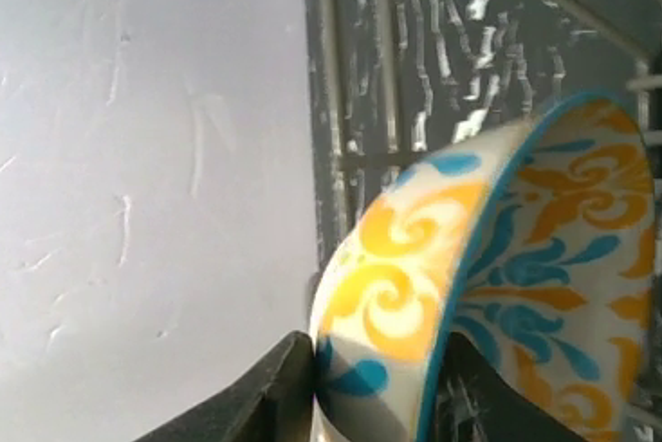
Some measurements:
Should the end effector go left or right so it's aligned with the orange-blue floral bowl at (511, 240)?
right
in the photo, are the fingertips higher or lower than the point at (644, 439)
Higher.
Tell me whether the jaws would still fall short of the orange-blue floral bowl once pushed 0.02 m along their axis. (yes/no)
Yes.
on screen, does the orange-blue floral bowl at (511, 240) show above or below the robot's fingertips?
Above.
